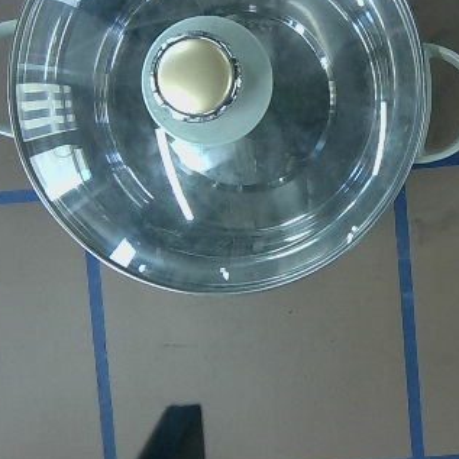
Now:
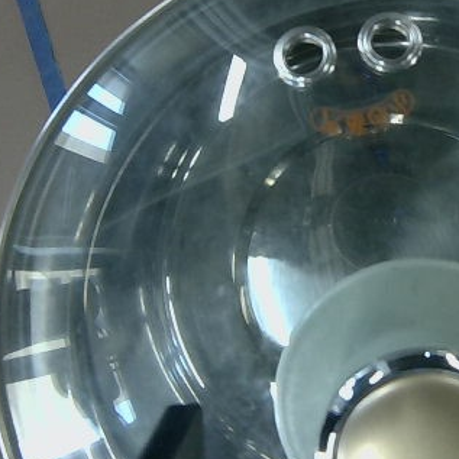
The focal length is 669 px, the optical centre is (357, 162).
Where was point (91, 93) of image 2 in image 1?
out of view
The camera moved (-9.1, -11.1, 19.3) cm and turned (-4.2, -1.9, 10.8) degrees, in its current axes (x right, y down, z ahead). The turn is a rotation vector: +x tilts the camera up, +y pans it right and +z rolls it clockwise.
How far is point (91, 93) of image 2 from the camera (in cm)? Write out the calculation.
Match in image 1: out of view, so can't triangulate
Estimated depth: about 18.0 cm
